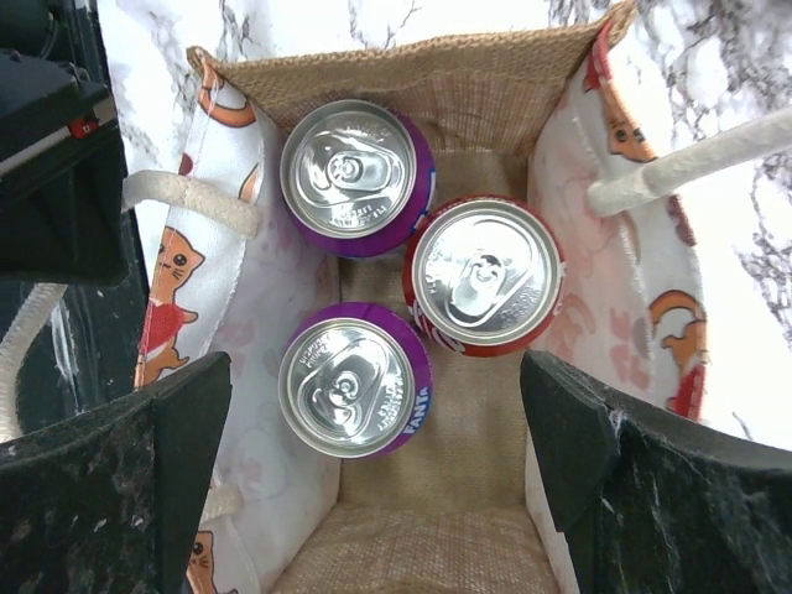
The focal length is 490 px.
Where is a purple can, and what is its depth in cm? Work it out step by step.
Location: (355, 368)
Opposite edges: (355, 302), (355, 457)
Span in the image = 457 − 302 = 155 px
Real span ≈ 5.9 cm
Depth = focal length × real span ÷ span in the image = 490 × 5.9 ÷ 155 = 18.7 cm
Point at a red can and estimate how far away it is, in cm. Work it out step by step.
Location: (485, 269)
Opposite edges: (468, 354), (498, 197)
Span in the image = √((498 − 468)² + (354 − 197)²) = 160 px
Real span ≈ 6.0 cm
Depth = focal length × real span ÷ span in the image = 490 × 6.0 ÷ 160 = 18.4 cm
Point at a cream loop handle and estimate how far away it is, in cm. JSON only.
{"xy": [765, 135], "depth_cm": 11.1}
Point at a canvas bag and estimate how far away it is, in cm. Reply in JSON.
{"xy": [526, 111], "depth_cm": 19.5}
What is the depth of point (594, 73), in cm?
14.7
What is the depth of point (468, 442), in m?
0.290
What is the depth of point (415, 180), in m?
0.183
